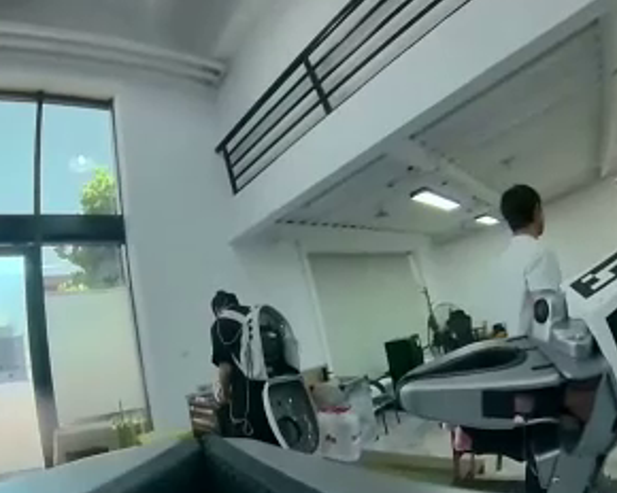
(1) distance the point at (x=345, y=15) and the point at (x=103, y=328)
(Unit: m)
Solution: 4.01
(2) quick q: the point at (x=445, y=185) under 6 meters from the cam?
Solution: Yes.
(3) Estimate the camera's range to the point at (x=258, y=164). (Unit: m)
Solution: 3.83
(4) Can you tell if the point at (x=237, y=171) is closer to the camera than the point at (x=103, y=328)?
Solution: No.
(5) How far would I have to move to get from the point at (x=237, y=171) to the point at (x=445, y=185) in a straight line? (Unit: m)
Solution: 2.76
